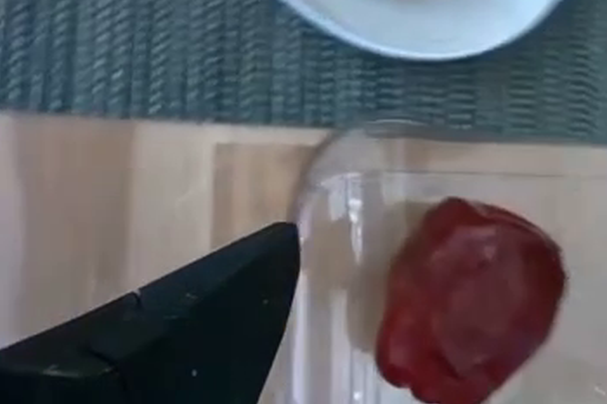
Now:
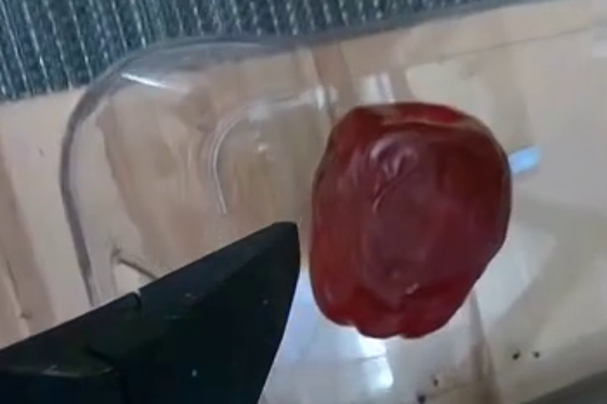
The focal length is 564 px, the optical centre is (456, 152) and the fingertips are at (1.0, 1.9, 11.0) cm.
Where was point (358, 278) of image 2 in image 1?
[435, 342]
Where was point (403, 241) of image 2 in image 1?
[483, 316]
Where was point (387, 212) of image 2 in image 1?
[475, 288]
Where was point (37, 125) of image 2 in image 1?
[167, 146]
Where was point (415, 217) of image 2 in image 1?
[498, 297]
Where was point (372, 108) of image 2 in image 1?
[464, 200]
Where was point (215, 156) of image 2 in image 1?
[308, 209]
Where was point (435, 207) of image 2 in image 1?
[514, 293]
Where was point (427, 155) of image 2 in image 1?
[516, 248]
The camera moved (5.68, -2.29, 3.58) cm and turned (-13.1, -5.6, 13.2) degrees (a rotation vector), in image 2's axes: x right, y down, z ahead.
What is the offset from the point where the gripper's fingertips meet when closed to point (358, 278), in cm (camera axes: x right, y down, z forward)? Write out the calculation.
In image 1: (435, 342)
Lens distortion: small
Without the rotation = (435, 342) rotated by (13.1, 5.6, -13.2) degrees = (517, 202)
Disparity in x = 517 − 358 = 159 px
Pixels from centre = 517 − 456 = 61 px
Depth = (focal length × move right − pixels from centre × move ahead) / disparity = (564 × 5.68 − 61 × 3.58) / 159 = (3203.52 − 218.38) / 159 = 2985.14 / 159 = 18.8 cm
Right of the camera = (x − centre x) × depth / focal length = (358 − 456) × 18.8 / 564 = -3.3 cm
Down from the camera = (y − centre y) × depth / focal length = (278 − 152) × 18.8 / 564 = 4.2 cm
From the fingertips = (right, down, depth) − fingertips = (-3.3, 4.2, 18.8) − (1.0, 1.9, 11.0) = (-4.3, 2.3, 7.8) cm
If I closed now, would that point be between the fingertips? no
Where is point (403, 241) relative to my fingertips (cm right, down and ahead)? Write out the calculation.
In image 1: (483, 316)
Lens distortion: small
Without the rotation = (483, 316) rotated by (13.1, 5.6, -13.2) degrees = (558, 168)
Disparity in x = 558 − 403 = 155 px
Pixels from centre = 558 − 456 = 102 px
Depth = (focal length × move right − pixels from centre × move ahead) / disparity = (564 × 5.68 − 102 × 3.58) / 155 = (3203.52 − 365.16) / 155 = 2838.36 / 155 = 18.3 cm
Right of the camera = (x − centre x) × depth / focal length = (403 − 456) × 18.3 / 564 = -1.7 cm
Down from the camera = (y − centre y) × depth / focal length = (241 − 152) × 18.3 / 564 = 2.9 cm
From the fingertips = (right, down, depth) − fingertips = (-1.7, 2.9, 18.3) − (1.0, 1.9, 11.0) = (-2.7, 1.0, 7.3) cm
If I closed now, would that point be between the fingertips? no
